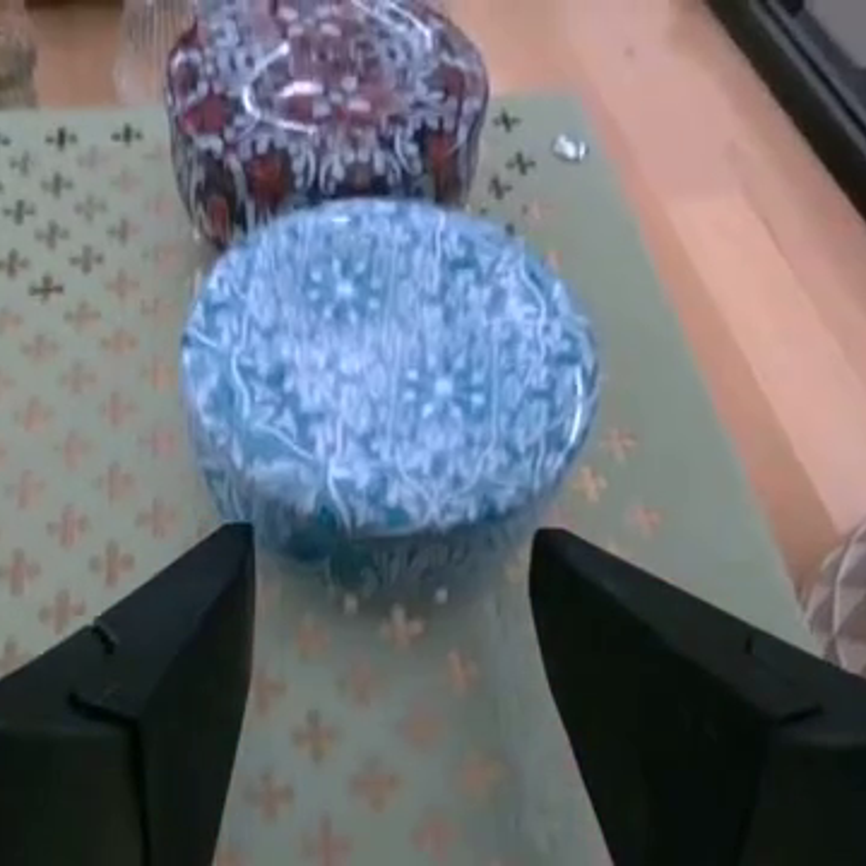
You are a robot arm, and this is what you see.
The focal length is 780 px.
I'd like to know the width of the blue patterned holder @ (393, 369). I need it in m. Roughly 0.059 metres.
Can you tell me whether the purple patterned holder @ (323, 87) or the blue patterned holder @ (393, 369) is closer to the camera? The blue patterned holder.
